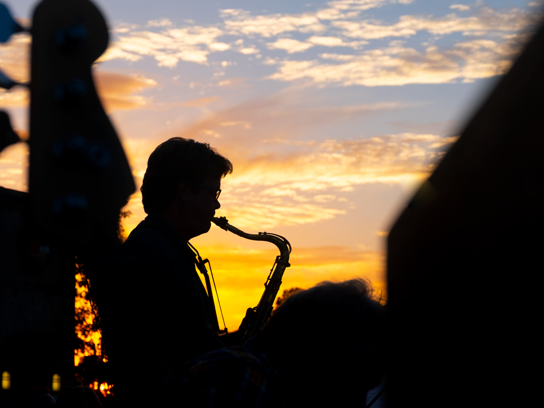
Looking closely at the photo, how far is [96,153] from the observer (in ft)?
6.80

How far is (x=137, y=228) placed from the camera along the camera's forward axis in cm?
315

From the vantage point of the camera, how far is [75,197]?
6.55ft

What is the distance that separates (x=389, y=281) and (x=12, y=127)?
1.21m

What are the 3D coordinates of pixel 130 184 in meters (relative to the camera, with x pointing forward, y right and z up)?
(2.17, -0.42, 0.06)

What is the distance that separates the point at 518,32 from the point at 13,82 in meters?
1.46

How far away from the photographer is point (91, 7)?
2.23 metres

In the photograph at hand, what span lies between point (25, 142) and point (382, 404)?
2105mm

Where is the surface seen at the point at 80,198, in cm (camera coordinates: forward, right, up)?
(200, -53, 1)

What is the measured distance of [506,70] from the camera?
1315mm

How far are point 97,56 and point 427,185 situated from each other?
43.2 inches

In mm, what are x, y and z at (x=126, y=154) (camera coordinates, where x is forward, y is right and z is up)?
(2199, -444, 152)

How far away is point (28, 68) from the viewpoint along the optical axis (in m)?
2.16

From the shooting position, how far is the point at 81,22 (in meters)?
2.18

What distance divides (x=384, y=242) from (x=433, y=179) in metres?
0.70

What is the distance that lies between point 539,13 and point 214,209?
93.9 inches

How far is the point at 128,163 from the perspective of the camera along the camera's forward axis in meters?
2.19

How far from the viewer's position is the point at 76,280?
29995 millimetres
